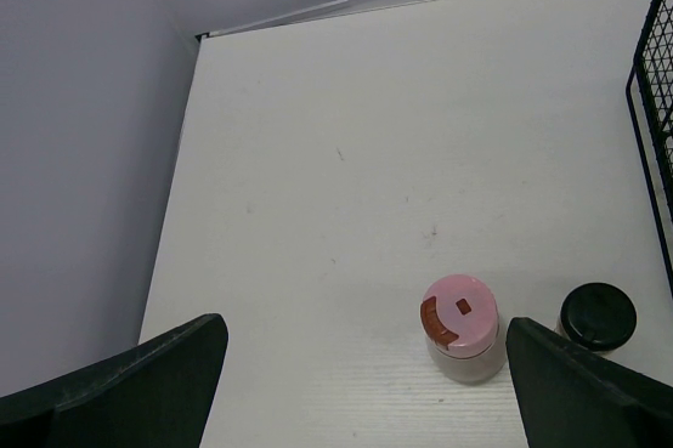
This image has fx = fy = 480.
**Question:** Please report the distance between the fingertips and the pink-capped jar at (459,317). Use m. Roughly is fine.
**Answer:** 0.15

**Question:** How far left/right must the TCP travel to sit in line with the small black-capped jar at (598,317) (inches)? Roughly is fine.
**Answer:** right by 5

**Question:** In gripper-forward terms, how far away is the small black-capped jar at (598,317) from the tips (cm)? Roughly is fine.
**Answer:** 7

